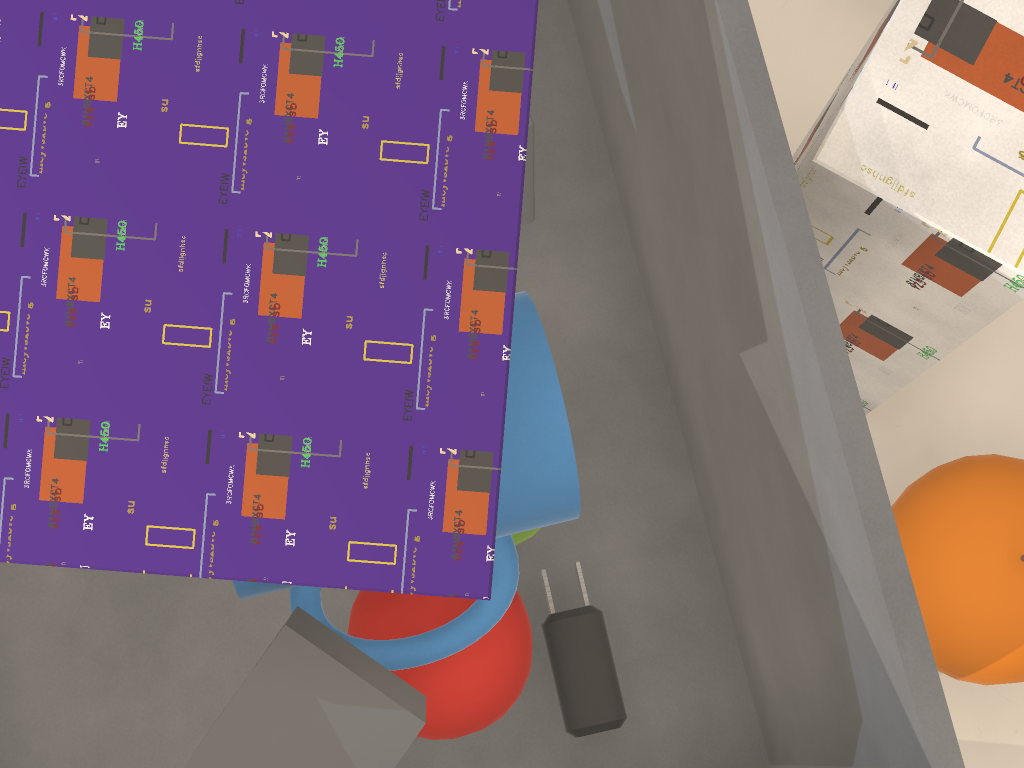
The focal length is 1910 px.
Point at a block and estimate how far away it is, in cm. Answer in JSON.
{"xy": [314, 708], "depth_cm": 55.0}
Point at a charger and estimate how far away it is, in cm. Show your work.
Position in the image: (582, 666)
Opposite edges: (548, 656), (609, 642)
Size in the image = √((609 - 548)² + (656 - 642)²) = 63 px
Actual size ≈ 2.2 cm
Depth = focal length × actual size / size in the image = 1910 × 2.2 / 63 = 66.7 cm
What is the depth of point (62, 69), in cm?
49.6
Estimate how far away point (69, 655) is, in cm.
68.7
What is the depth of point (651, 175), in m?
0.661
